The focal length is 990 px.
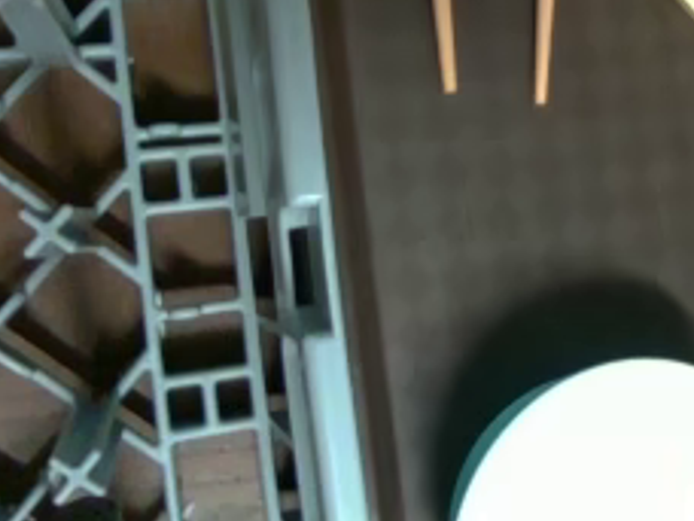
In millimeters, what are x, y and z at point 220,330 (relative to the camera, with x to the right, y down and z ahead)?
(-36, 21, 317)

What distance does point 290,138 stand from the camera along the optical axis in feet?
0.75

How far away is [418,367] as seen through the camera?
0.33m

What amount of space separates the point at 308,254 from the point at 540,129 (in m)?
0.13

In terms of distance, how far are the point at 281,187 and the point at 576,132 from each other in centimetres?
14.5

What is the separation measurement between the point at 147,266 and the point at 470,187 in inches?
4.14

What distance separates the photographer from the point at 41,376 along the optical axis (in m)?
0.31

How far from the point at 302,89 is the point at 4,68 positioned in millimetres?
118

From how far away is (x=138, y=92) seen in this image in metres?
0.31

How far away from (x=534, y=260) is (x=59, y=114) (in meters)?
0.15

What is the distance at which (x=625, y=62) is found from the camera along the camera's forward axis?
0.34 m

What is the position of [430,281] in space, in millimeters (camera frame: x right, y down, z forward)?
(29, 7, 334)

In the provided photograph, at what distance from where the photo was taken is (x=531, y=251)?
1.113 feet

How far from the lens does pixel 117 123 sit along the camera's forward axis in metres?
0.31

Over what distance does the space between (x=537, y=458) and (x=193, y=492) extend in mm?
110

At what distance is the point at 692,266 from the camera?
35.0 cm

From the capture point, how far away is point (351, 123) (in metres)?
0.33

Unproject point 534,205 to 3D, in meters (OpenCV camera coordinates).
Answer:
(0.065, -0.019, 0.339)
